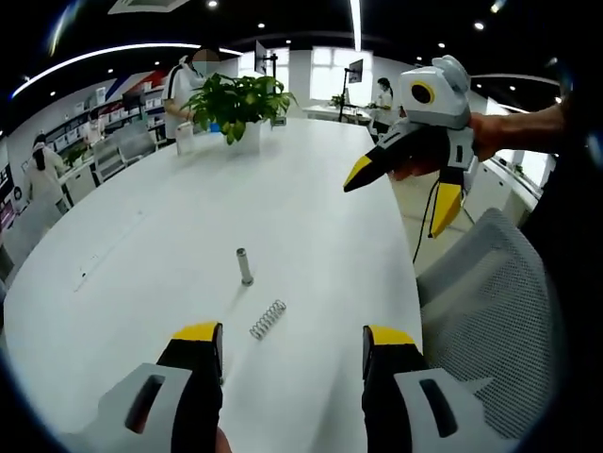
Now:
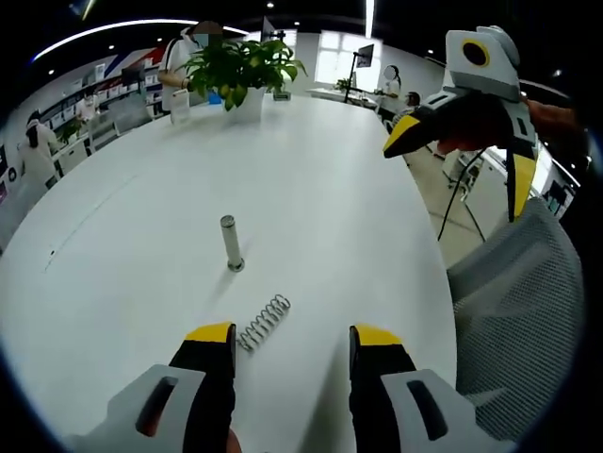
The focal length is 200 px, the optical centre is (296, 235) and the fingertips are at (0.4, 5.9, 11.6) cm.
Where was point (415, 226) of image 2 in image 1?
[392, 241]
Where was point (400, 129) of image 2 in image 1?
[357, 168]
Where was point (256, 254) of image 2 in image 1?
[262, 273]
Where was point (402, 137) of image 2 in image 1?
[358, 174]
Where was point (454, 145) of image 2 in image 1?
[409, 172]
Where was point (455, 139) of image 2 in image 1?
[409, 167]
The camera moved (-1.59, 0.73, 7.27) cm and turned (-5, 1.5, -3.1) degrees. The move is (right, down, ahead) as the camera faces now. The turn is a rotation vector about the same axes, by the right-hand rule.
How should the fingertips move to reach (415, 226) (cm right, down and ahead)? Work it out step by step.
In image 1: (392, 241)
Lens distortion: too large to triangulate
Depth: about 26.1 cm
Right of the camera: about 17.9 cm
Down from the camera: about -1.4 cm
From the fingertips = (right, down, depth) - fingertips = (17.9, -1.4, 26.1) - (0.4, 5.9, 11.6) = (17.5, -7.3, 14.5) cm
If I closed now, would that point be between the fingertips? no
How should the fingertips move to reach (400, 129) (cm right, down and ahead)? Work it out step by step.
In image 1: (357, 168)
Lens distortion: too large to triangulate
Depth: about 13.7 cm
Right of the camera: about 9.0 cm
Down from the camera: about -9.1 cm
From the fingertips = (right, down, depth) - fingertips = (9.0, -9.1, 13.7) - (0.4, 5.9, 11.6) = (8.6, -15.0, 2.1) cm
If I closed now, would that point be between the fingertips? no
